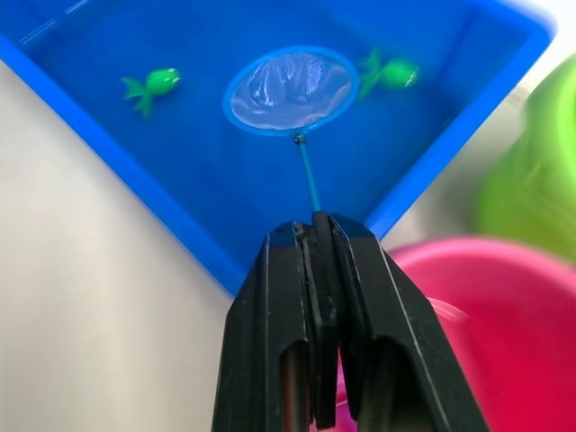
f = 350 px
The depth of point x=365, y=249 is 6.9 centimeters.
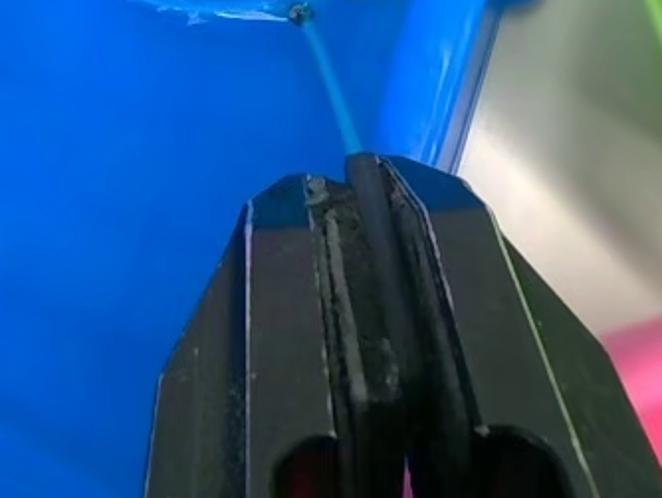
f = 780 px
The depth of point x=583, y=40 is 18.1 centimeters.
